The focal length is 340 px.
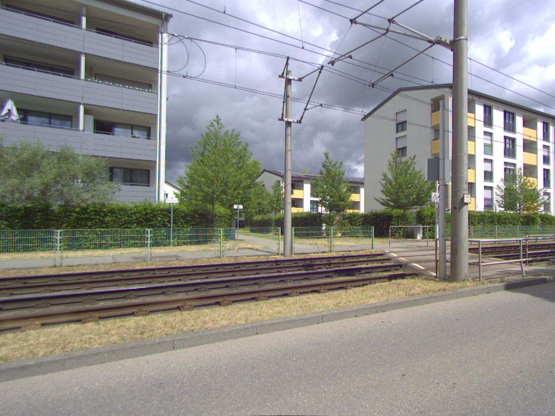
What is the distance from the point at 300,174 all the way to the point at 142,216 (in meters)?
39.5

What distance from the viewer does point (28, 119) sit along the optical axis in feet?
59.5

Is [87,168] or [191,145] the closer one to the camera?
[87,168]

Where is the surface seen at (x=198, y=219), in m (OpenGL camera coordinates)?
(-4.38, -0.63, -19.05)

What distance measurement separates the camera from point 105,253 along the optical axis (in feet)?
41.0

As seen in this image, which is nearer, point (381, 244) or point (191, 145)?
point (381, 244)

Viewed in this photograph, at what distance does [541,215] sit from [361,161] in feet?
63.8

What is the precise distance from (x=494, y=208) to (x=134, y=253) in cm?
3091

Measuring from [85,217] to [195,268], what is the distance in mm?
7829

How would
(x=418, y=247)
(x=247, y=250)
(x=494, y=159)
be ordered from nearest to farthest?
(x=247, y=250)
(x=418, y=247)
(x=494, y=159)

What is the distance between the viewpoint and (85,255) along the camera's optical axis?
11874 mm

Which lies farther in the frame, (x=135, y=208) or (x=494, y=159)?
(x=494, y=159)

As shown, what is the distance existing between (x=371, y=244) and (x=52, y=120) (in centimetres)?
1948

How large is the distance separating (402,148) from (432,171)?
31.9m

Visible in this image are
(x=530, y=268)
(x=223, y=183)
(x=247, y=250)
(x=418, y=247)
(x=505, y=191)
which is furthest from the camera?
(x=505, y=191)

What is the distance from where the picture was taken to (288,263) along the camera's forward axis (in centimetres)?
1076

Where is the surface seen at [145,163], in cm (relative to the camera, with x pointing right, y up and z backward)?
(-860, 277, -2261)

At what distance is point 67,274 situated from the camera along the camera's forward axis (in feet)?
30.9

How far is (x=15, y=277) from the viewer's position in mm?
8605

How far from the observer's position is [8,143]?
14.8 metres

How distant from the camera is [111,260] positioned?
1105 cm

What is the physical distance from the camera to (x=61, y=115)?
825 inches

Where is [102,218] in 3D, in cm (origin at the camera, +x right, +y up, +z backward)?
(-792, -45, -1577)
